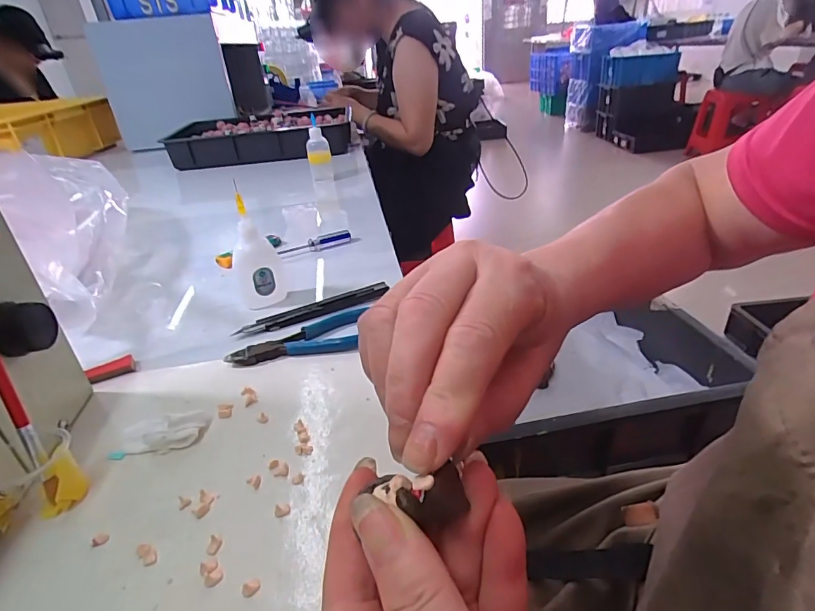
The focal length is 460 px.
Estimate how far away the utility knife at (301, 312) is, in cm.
41.1
